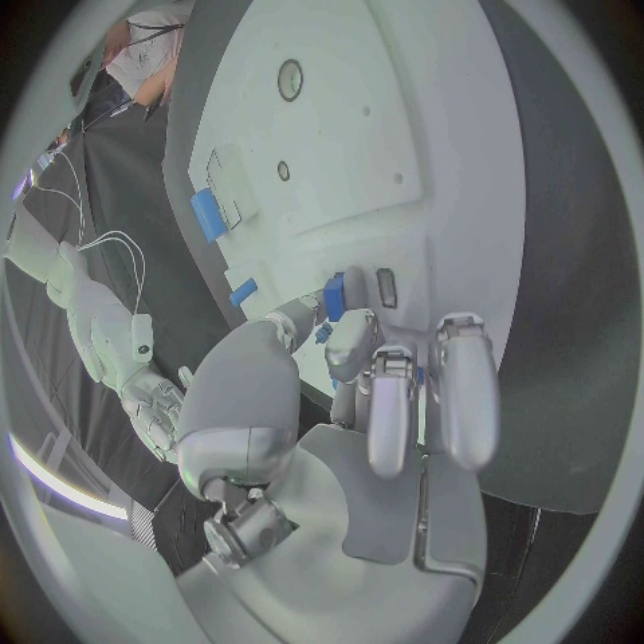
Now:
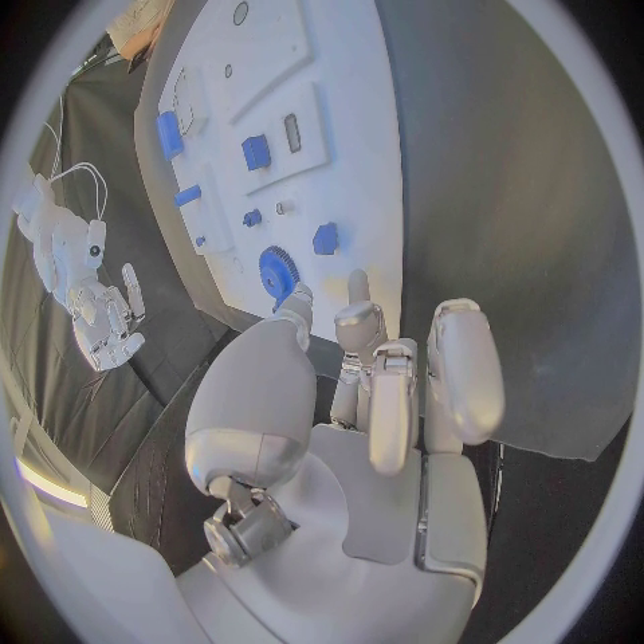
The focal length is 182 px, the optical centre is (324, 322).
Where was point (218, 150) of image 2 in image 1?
[274, 251]
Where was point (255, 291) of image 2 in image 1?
[318, 376]
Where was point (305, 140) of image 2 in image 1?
[404, 301]
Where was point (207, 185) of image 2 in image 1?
[264, 283]
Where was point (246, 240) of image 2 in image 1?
[312, 340]
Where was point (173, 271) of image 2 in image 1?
[216, 308]
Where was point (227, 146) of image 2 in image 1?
[287, 254]
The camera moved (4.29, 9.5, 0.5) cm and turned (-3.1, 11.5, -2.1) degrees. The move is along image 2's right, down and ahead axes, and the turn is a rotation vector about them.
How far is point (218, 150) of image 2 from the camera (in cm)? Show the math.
In image 1: (274, 251)
Lens distortion: too large to triangulate
Estimated depth ≈ 16.3 cm
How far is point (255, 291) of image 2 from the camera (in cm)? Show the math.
In image 1: (318, 376)
Lens distortion: too large to triangulate
Estimated depth ≈ 28.7 cm
